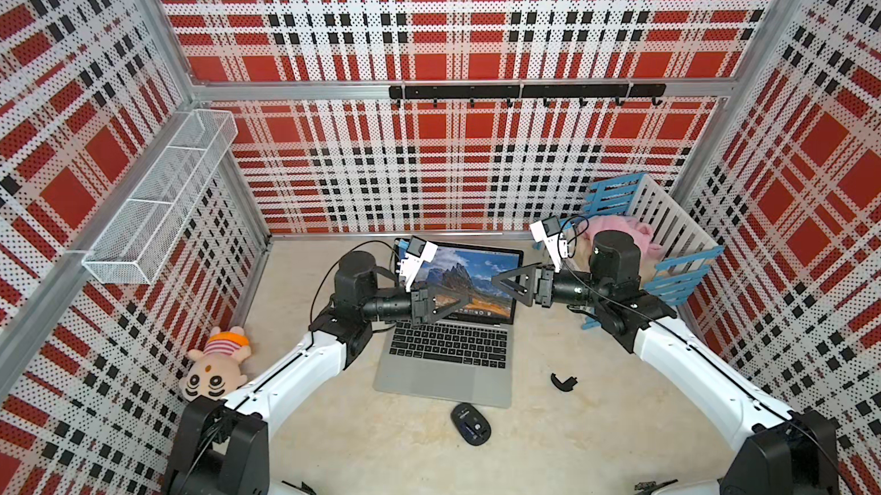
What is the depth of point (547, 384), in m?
0.95
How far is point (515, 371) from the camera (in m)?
0.97
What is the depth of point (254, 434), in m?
0.42
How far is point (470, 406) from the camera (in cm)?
89.0
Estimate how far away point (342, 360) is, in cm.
59.9
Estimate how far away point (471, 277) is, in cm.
98.4
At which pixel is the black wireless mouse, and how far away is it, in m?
(472, 424), 0.852 m
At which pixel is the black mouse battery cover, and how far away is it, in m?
(567, 385), 0.937 m
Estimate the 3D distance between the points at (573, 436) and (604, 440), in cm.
6.4
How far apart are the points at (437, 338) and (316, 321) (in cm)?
40.8
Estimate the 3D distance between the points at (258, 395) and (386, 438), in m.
0.45
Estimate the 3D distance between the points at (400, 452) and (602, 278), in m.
0.54
